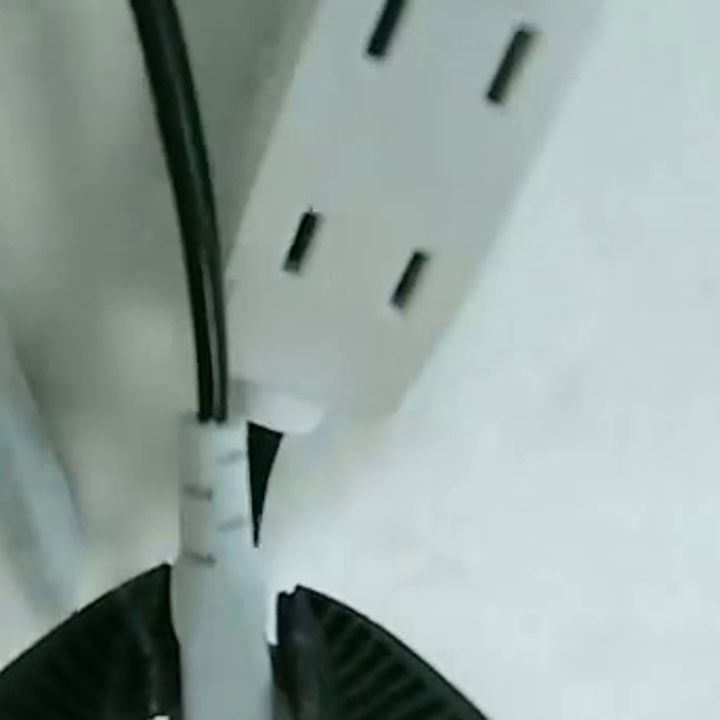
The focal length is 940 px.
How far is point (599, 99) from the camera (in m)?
0.112
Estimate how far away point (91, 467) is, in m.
0.133
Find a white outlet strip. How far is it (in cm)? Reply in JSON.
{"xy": [420, 87], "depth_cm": 9.2}
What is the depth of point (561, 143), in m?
0.115
